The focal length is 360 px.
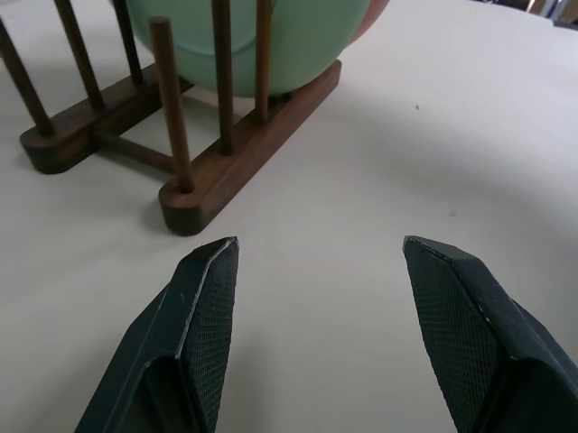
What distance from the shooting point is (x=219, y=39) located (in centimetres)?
15.7

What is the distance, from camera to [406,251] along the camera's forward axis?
0.347 feet

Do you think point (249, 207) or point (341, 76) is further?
point (341, 76)

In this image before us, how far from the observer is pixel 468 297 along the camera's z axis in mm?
68

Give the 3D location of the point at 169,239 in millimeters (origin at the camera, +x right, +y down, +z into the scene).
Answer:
(-61, 11, 180)

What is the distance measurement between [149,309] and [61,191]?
0.538 ft

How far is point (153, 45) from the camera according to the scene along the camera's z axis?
127 millimetres

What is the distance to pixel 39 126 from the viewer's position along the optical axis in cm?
19.6

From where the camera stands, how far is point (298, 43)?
19.4cm

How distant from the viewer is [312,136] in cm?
25.6

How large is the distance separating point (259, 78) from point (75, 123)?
11.3 cm

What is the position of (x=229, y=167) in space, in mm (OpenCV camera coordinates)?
(-32, -28, 194)

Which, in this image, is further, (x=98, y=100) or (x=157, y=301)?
(x=98, y=100)

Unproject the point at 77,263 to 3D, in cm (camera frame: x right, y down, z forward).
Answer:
(-9.9, 2.2, 16.4)

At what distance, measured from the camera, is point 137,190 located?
201 mm

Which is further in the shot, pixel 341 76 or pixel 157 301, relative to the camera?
pixel 341 76

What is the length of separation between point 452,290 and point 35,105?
220 mm

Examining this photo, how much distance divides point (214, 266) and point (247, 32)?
164 mm

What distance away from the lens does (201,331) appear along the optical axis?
0.224ft

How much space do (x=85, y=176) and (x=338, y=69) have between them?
21.3 centimetres

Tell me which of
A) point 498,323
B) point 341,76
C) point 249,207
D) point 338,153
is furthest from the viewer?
point 341,76

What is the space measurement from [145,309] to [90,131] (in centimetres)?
18.4

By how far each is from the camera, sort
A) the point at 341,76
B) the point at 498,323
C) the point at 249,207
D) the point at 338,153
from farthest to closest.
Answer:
1. the point at 341,76
2. the point at 338,153
3. the point at 249,207
4. the point at 498,323
